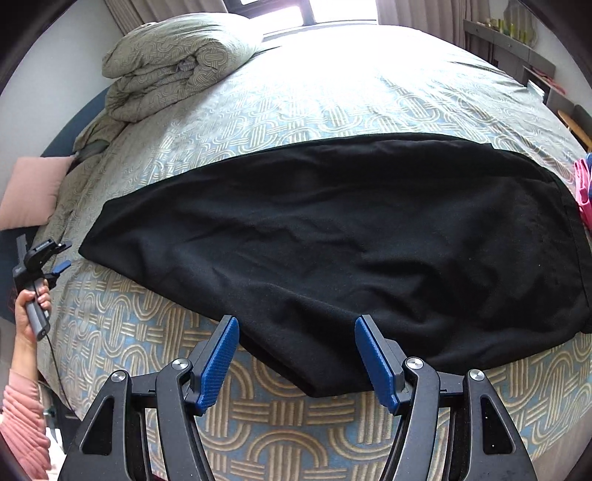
Question: Is it the case that the point at <266, 312> is closer to the camera than the point at <159, 295>?
Answer: Yes.

Question: What's the z-distance of the patterned bed cover located at <370, 93> from the camera, in inches?
Answer: It's about 12.1in away.

Question: Please determine how far apart the point at <346, 347> and the point at <313, 283> are. Answer in inches.
Answer: It's about 2.1in.

Question: How far away from the viewer does the point at <206, 422> sit, in inches?
Answer: 6.1in or so.

Question: Checking: how far is the patterned bed cover located at <370, 93> from the point at <304, 165>, in inches?
Answer: Just about 9.4in.

Question: How far away from the viewer does the point at <304, 165> sit, in inches?
Answer: Approximately 9.0in.

Question: Say the depth of the point at <313, 283>. Answer in inches.
Answer: It's 6.9in away.

